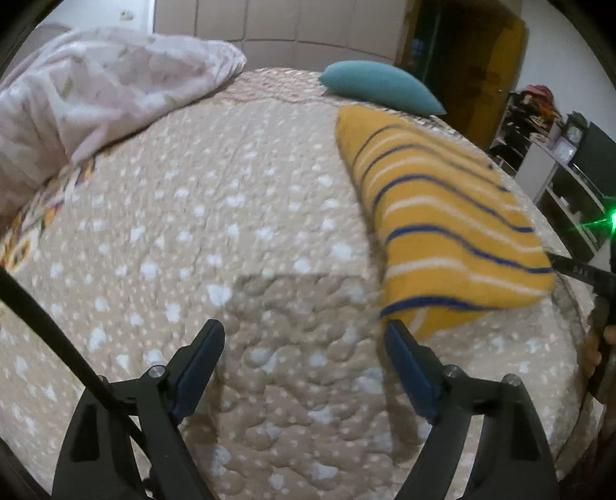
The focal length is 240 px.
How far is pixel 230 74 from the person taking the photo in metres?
0.650

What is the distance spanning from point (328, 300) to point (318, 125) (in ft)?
1.064

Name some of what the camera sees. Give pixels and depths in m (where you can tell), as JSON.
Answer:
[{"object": "beige spotted bedspread", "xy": [239, 239], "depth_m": 0.168}, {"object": "teal pillow", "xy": [381, 90], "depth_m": 0.555}, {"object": "pink floral blanket", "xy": [92, 104]}]

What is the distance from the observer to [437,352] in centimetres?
12.1

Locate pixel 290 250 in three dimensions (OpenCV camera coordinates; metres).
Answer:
(-0.010, -0.006, 0.167)

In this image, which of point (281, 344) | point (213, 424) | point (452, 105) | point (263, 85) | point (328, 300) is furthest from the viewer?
point (452, 105)

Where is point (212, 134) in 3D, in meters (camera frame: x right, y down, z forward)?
(-0.135, -0.182, 0.295)

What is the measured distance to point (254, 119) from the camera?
0.351m

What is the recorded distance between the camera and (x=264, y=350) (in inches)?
4.70

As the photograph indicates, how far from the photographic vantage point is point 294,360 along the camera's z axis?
0.385 ft

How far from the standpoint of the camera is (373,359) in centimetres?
12.1

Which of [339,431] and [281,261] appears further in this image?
[281,261]

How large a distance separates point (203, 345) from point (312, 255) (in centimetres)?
9.9

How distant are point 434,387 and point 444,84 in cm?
345.2

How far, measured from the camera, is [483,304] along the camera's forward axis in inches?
4.22

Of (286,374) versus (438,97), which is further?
(438,97)

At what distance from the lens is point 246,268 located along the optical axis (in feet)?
0.499

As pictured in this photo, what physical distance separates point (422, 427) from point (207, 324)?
0.125 meters
